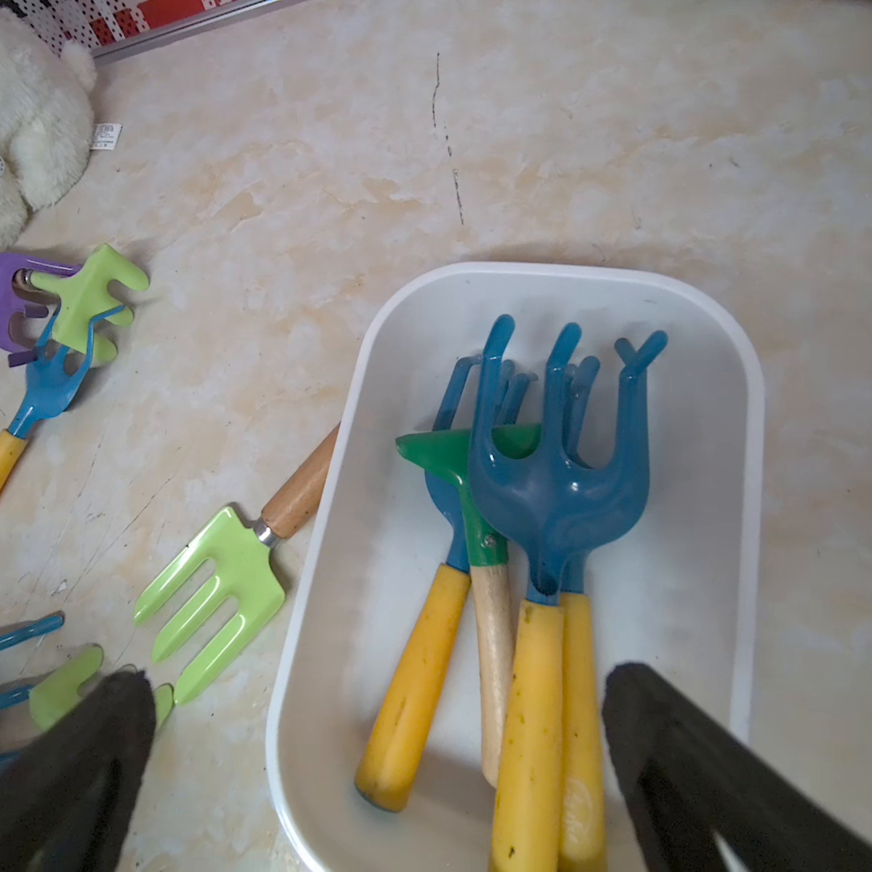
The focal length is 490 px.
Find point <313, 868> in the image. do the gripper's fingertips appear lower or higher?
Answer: The gripper's fingertips are higher in the image.
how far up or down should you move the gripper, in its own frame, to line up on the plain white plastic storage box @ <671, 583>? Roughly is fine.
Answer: The gripper should go 7cm down.
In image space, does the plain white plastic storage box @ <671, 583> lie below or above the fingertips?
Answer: The plain white plastic storage box @ <671, 583> appears above the fingertips in the photo.
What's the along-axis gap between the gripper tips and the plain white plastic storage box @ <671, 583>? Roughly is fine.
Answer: About 11cm, forward only.
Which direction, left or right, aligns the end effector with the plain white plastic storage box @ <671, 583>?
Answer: That's right.
